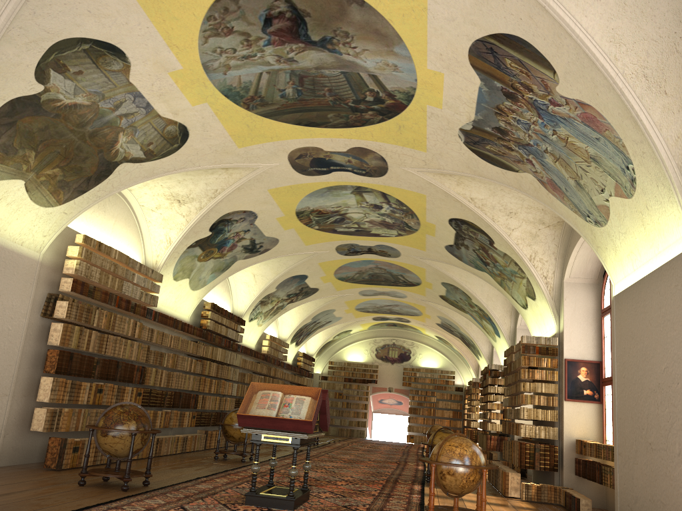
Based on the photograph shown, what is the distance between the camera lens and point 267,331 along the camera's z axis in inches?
1162

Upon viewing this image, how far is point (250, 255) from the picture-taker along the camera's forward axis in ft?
65.6

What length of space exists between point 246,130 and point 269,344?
53.5 ft

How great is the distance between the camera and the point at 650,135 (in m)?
7.39

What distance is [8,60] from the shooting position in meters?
8.81

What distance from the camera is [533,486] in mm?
13389

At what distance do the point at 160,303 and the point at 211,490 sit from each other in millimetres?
8061

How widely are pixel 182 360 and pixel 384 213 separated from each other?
24.7 feet

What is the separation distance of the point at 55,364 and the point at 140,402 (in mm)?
3881

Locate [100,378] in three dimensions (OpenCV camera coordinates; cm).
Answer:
(-548, 254, 1343)

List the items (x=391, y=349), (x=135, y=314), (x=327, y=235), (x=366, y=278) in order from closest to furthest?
(x=135, y=314) < (x=327, y=235) < (x=366, y=278) < (x=391, y=349)

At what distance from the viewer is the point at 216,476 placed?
12683mm

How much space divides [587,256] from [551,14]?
26.6ft

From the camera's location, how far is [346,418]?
39739 millimetres

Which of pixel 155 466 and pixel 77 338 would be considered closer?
pixel 77 338

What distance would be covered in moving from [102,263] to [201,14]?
6.51m

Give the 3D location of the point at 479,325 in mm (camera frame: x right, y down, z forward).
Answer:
(6082, 2531, 25862)

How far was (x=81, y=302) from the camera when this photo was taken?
13185 millimetres

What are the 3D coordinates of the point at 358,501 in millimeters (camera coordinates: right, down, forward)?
(328, 4349, 10961)

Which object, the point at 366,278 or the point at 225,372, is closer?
the point at 225,372

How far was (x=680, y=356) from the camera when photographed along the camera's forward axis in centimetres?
747

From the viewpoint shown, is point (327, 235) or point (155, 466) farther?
point (327, 235)

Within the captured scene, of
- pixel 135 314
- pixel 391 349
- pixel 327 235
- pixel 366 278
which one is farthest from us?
pixel 391 349
